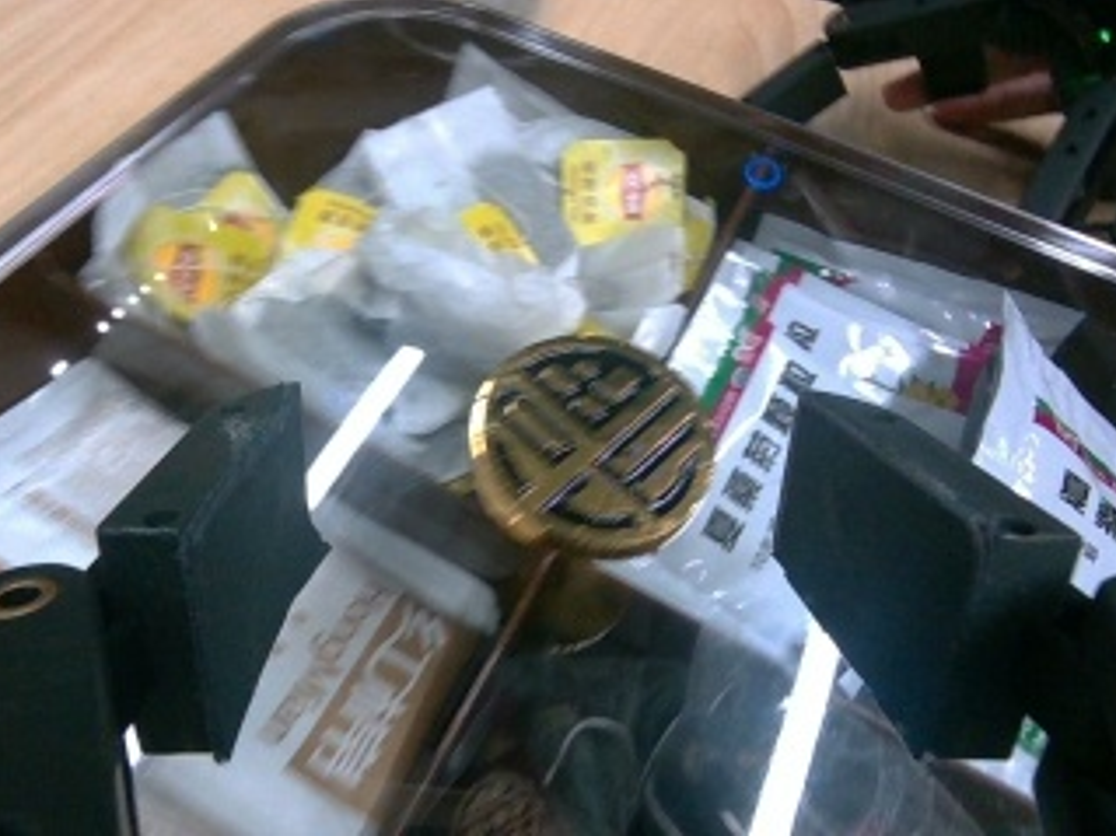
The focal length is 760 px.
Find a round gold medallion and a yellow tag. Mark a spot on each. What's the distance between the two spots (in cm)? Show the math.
Round gold medallion: at (592, 442), depth ≈ 10.1 cm
Yellow tag: at (620, 173), depth ≈ 20.4 cm
Difference in the image plane ≈ 7.3 cm
Depth difference = 20.4 - 10.1 = 10.3 cm
Total distance = sqrt(difference in the image plane^2 + depth difference^2) = sqrt(7.3^2 + 10.3^2) = 12.6 cm
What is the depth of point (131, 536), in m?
0.070
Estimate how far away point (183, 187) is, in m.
0.172
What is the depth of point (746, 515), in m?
0.147
